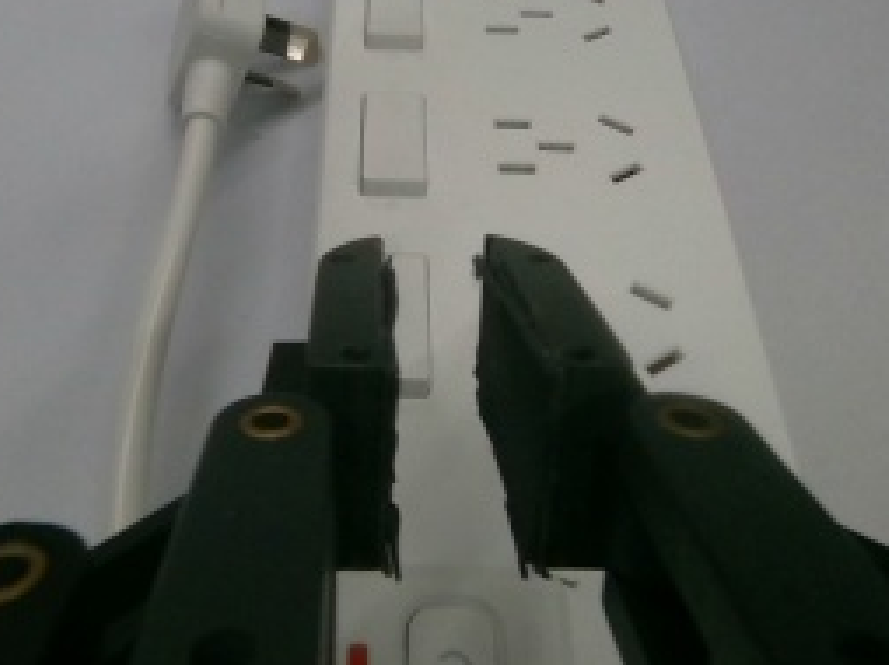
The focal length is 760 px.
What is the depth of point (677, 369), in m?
0.138
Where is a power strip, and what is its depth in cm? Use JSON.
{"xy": [516, 131], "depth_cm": 16.9}
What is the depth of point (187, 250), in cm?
15.6
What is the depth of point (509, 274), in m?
0.093
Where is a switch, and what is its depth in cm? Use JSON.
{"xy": [393, 169], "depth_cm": 15.9}
